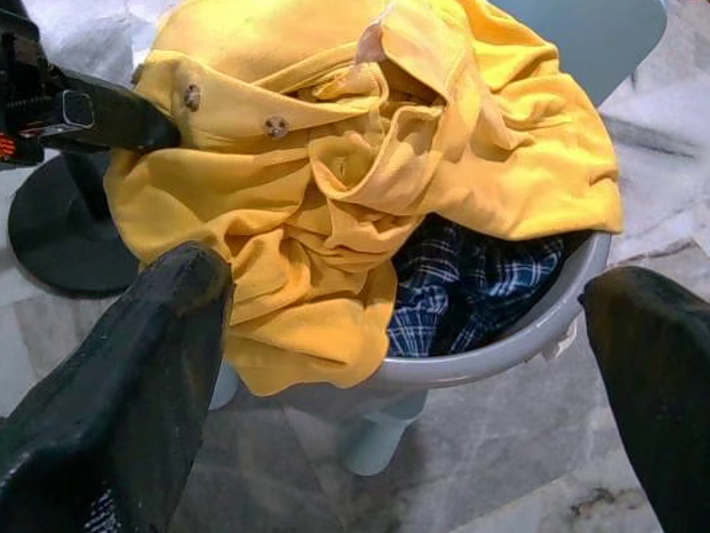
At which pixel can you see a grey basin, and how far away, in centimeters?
[518, 343], 34.6 centimeters

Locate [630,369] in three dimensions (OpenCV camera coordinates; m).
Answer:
(0.044, 0.017, 0.087)

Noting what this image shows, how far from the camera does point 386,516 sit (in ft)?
2.747

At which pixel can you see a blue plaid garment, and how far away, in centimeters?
[463,289], 36.2 centimeters

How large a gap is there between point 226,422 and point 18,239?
1.533 ft

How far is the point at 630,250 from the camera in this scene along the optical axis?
1.149 meters

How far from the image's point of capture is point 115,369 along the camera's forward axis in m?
0.063

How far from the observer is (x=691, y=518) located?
0.238ft

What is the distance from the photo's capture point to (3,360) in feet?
2.784

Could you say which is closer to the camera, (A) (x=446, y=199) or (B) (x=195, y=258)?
(B) (x=195, y=258)

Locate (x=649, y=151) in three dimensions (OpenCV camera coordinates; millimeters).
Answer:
(703, -274, 1287)

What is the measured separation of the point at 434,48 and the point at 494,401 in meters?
0.763

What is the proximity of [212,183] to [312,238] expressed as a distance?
5.9 cm

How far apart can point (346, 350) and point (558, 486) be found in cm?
76.8

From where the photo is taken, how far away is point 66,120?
219 millimetres

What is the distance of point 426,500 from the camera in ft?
2.812

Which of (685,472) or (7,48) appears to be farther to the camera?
(7,48)

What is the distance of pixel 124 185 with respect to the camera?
0.953 ft

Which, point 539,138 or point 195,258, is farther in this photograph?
point 539,138
